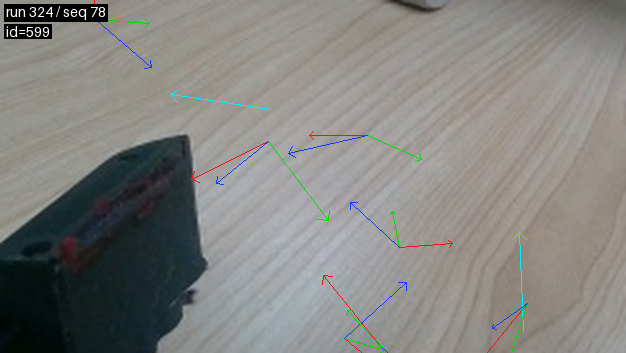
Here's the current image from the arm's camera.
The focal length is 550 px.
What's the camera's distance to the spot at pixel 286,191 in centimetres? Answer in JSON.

{"answer_cm": 17.5}

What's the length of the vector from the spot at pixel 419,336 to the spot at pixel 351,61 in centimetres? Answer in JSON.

{"answer_cm": 12.7}

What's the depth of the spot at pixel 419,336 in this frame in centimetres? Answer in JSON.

{"answer_cm": 14.0}

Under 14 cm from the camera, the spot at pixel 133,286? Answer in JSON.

{"answer": true}

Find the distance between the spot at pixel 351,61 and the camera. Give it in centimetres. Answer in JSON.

{"answer_cm": 22.8}

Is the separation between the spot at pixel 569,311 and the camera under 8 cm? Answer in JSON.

{"answer": false}

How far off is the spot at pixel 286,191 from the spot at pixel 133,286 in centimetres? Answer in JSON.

{"answer_cm": 9.8}

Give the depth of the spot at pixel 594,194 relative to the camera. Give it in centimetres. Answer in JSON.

{"answer_cm": 17.6}

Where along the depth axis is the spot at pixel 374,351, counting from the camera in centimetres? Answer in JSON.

{"answer_cm": 13.7}

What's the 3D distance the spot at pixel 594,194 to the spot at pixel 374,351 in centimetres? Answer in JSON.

{"answer_cm": 9.7}

